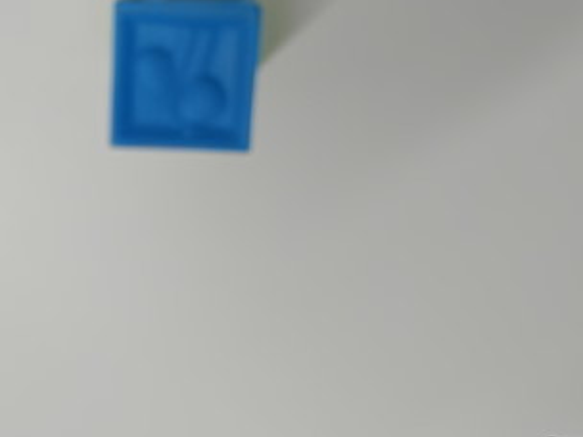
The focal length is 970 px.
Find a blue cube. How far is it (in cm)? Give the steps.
Location: (185, 45)
Edges: (115, 67), (255, 72)
Size in pixels = √((255 - 115)² + (72 - 67)²) = 140 px
Physical size ≈ 5.2 cm
Distance = focal length × physical size / size in pixels = 970 × 5.2 / 140 = 36.0 cm
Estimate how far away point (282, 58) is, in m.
0.46
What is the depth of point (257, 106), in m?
0.47
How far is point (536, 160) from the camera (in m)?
0.47
